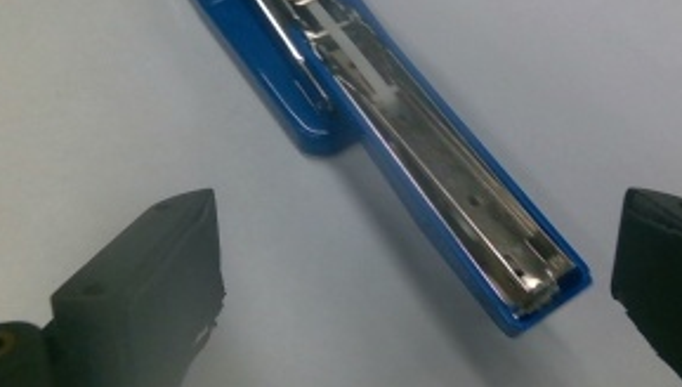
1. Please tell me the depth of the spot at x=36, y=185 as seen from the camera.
Approximately 17.7 centimeters.
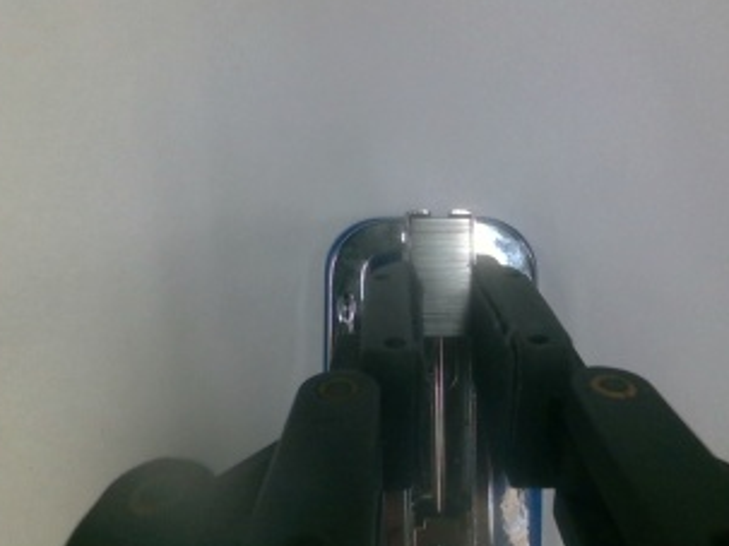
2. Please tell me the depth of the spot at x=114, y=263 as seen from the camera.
Approximately 15.3 centimeters.
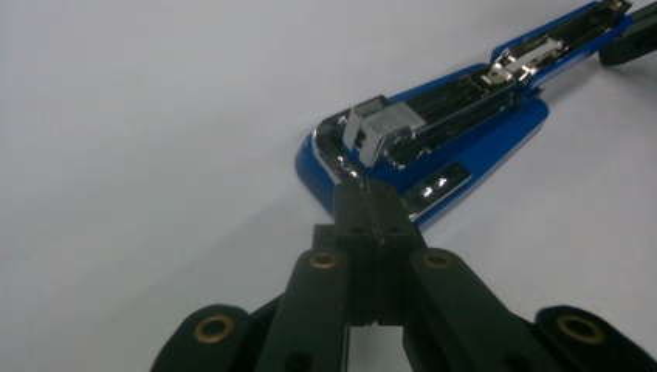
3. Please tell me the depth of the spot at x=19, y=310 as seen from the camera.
Approximately 9.1 centimeters.
